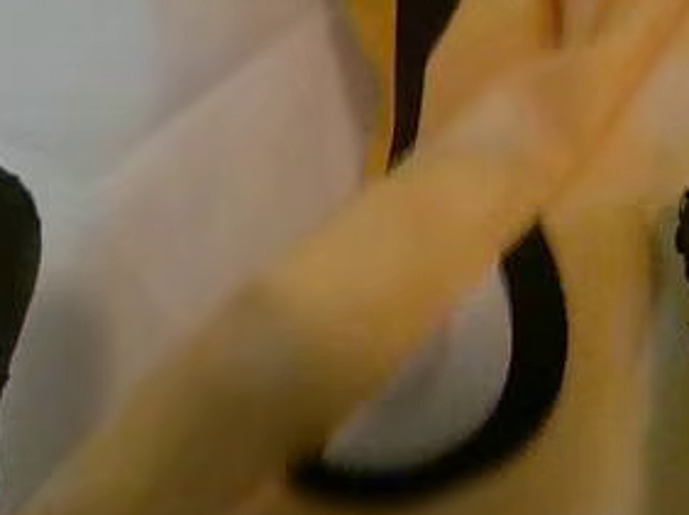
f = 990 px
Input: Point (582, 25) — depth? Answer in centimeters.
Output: Point (582, 25) sits about 12.7 centimeters away.
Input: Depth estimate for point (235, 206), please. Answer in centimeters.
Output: Close to 16.5 centimeters.
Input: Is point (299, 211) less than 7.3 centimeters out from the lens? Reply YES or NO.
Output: NO
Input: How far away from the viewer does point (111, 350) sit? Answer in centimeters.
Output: 15.7 centimeters from the camera.
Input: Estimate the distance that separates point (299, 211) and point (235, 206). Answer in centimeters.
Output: That's roughly 1.1 centimeters.
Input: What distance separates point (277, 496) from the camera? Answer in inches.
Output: About 4.4 inches from the camera.
